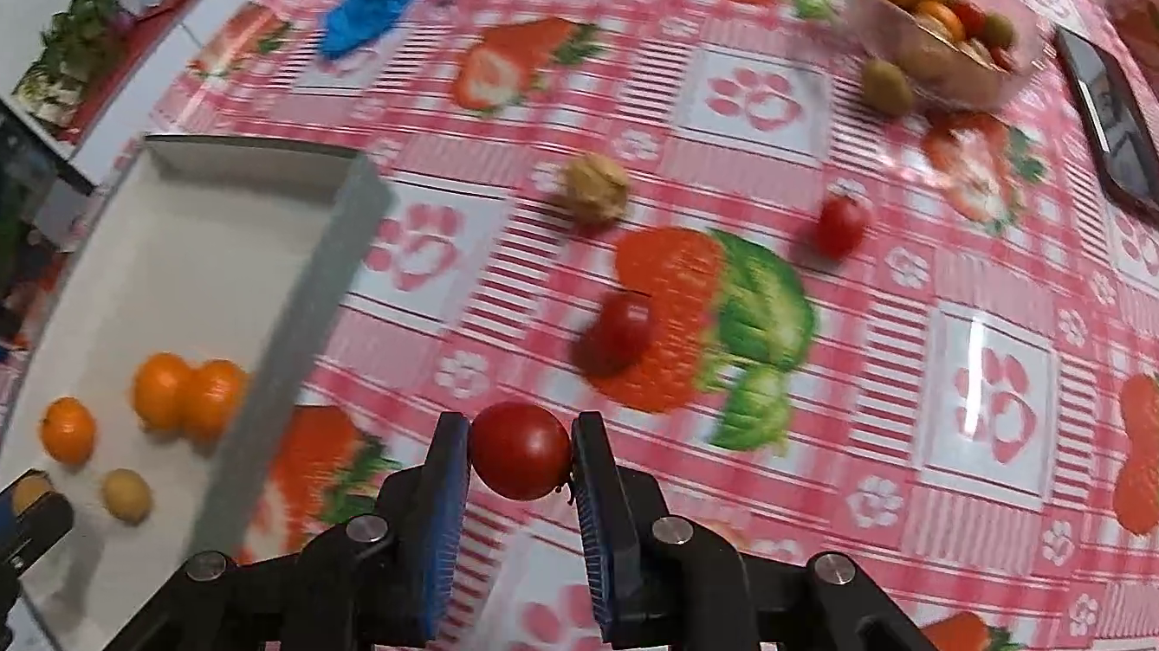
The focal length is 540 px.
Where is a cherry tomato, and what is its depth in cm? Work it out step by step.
Position in the image: (517, 442)
Endpoints: (520, 402), (520, 499)
Span in pixels = 499 - 402 = 97 px
Actual span ≈ 2.1 cm
Depth = focal length * actual span / span in pixels = 540 * 2.1 / 97 = 11.7 cm
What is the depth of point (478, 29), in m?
0.299
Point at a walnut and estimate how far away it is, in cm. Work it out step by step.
Position in the image: (594, 181)
Endpoints: (595, 153), (595, 225)
Span in pixels = 225 - 153 = 72 px
Actual span ≈ 2.8 cm
Depth = focal length * actual span / span in pixels = 540 * 2.8 / 72 = 21.0 cm
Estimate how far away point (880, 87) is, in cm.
19.7
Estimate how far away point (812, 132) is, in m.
0.212
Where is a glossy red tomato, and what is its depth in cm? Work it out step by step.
Position in the image: (613, 341)
Endpoints: (594, 320), (643, 353)
Span in pixels = sqrt((643 - 594)^2 + (353 - 320)^2) = 59 px
Actual span ≈ 2.0 cm
Depth = focal length * actual span / span in pixels = 540 * 2.0 / 59 = 18.3 cm
